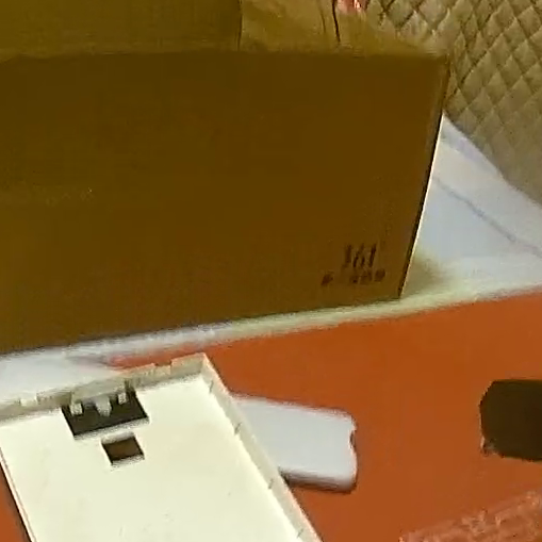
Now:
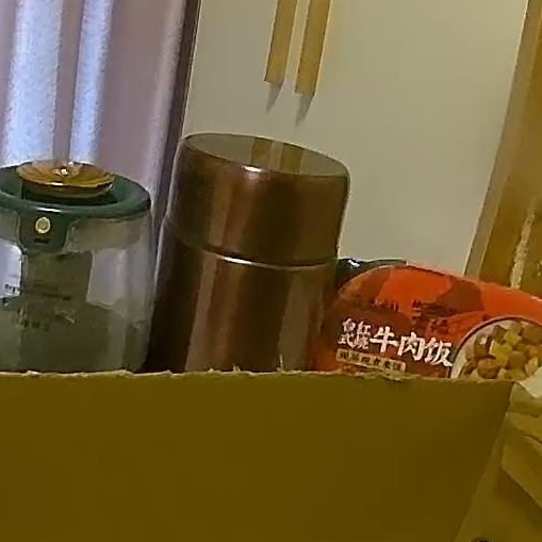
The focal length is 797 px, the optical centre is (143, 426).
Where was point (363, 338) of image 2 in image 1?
hidden
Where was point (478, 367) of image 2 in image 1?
hidden
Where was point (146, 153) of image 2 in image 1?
out of view
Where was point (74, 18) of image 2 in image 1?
out of view
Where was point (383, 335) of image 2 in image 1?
out of view
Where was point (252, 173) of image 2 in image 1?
out of view
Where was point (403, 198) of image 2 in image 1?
out of view
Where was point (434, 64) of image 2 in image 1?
out of view
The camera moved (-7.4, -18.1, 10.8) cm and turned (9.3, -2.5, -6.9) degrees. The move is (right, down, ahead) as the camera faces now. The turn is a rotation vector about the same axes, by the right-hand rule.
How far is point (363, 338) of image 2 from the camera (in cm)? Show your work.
In image 1: hidden, so can't triangulate
Depth ≈ 53.1 cm
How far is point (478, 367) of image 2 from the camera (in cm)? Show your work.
In image 1: hidden, so can't triangulate
Depth ≈ 52.1 cm
